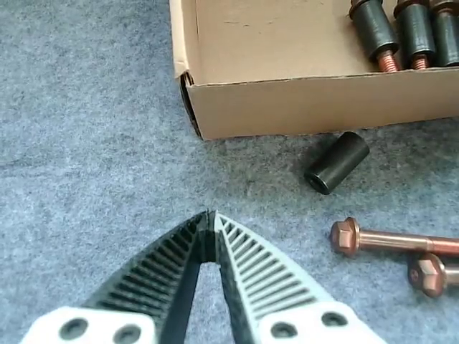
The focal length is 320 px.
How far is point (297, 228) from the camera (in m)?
0.173
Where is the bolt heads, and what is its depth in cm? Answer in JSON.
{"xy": [346, 235], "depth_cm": 15.9}
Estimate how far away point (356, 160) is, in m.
0.169
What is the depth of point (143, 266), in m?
0.095
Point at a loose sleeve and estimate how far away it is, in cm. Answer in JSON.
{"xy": [338, 163], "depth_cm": 16.8}
